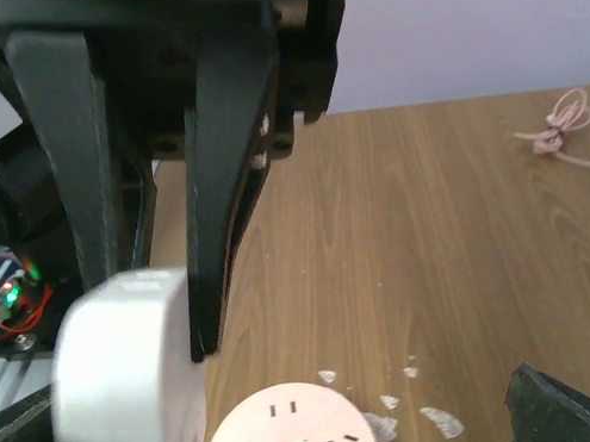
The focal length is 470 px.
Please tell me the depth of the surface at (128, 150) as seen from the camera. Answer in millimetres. around 130 millimetres
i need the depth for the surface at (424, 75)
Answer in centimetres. around 62.0 centimetres
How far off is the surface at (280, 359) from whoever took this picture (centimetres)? around 34.2 centimetres
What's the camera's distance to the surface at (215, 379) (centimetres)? around 33.7 centimetres
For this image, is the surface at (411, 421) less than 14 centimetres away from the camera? no
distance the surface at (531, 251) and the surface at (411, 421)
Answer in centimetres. around 18.5 centimetres
